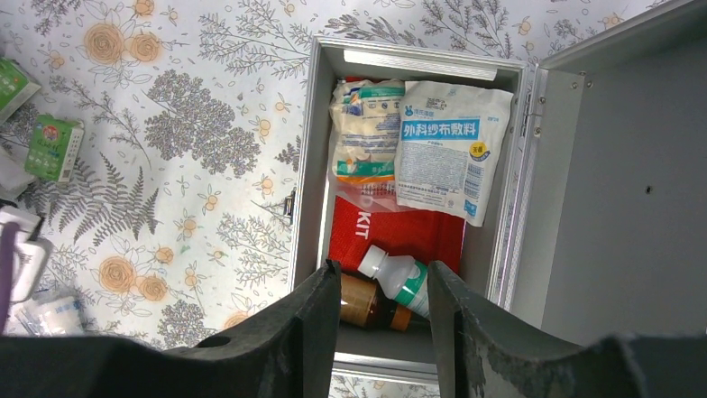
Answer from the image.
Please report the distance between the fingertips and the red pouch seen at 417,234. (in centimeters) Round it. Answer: 24 cm
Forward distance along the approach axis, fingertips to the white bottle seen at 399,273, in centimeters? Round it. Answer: 11 cm
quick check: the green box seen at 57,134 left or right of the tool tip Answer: Left
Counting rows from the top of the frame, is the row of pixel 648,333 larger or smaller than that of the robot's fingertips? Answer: Larger
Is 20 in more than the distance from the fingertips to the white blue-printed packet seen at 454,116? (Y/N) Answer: Y
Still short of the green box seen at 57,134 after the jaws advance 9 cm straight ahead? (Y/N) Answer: Y
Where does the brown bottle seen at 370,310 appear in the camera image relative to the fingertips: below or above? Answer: Below
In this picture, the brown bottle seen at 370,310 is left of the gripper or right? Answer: Left
